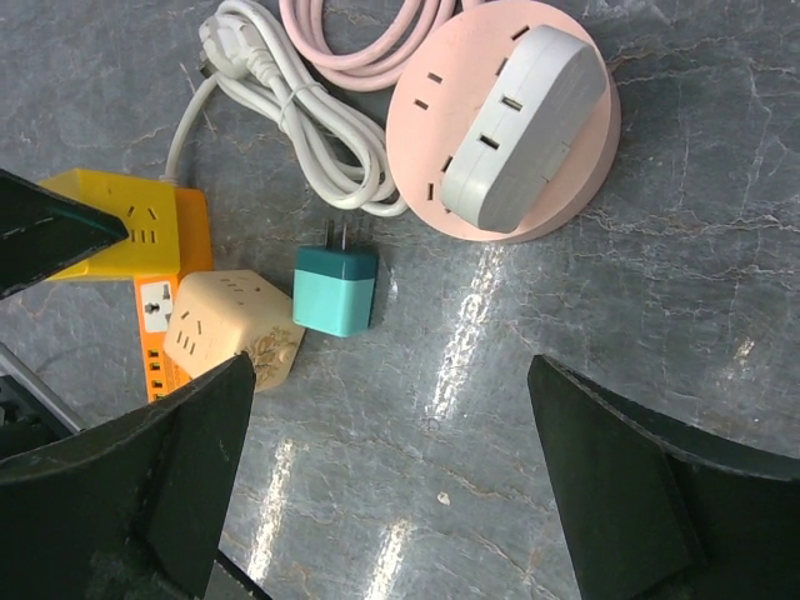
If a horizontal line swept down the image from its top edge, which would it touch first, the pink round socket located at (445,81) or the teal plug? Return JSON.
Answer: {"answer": "the pink round socket"}
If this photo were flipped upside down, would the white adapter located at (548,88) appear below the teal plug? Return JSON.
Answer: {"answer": "yes"}
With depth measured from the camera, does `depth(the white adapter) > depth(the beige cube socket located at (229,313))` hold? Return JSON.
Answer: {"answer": "no"}
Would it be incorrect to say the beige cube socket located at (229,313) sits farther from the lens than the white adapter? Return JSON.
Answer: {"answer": "no"}
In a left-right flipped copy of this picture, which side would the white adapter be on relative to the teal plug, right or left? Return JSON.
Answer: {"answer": "left"}
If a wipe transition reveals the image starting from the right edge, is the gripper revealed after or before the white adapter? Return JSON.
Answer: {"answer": "after"}
